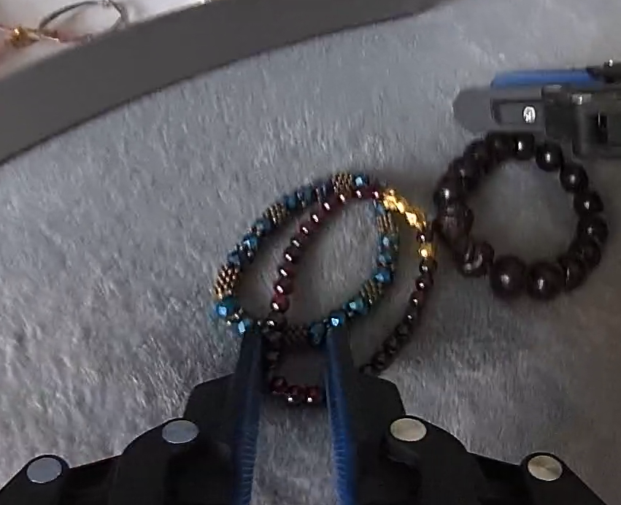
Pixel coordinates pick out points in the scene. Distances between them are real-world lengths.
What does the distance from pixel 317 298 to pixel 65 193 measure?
93 mm

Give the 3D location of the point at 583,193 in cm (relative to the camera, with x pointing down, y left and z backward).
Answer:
(-2.4, -11.8, -16.7)

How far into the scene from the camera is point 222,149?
6.23 inches

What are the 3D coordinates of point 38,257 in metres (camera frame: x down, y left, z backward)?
(0.002, 0.086, -0.124)

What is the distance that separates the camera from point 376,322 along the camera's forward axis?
130 mm

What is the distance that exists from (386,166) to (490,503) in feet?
0.413

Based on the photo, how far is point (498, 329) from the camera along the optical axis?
5.25 inches

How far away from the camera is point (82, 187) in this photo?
140mm

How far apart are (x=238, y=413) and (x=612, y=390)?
0.417 ft

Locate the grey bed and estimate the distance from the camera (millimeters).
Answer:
(4,302), 114 millimeters

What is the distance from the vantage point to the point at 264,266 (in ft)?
0.441

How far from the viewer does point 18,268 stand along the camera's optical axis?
12.1cm

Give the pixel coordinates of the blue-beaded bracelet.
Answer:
(307, 258)

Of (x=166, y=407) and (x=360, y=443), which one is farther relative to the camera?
(x=166, y=407)

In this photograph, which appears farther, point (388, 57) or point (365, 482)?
point (388, 57)

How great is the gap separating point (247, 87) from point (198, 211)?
68mm

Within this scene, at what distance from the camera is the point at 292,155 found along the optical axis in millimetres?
161

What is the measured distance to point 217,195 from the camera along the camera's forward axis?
0.147 metres

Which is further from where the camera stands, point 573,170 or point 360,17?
point 360,17
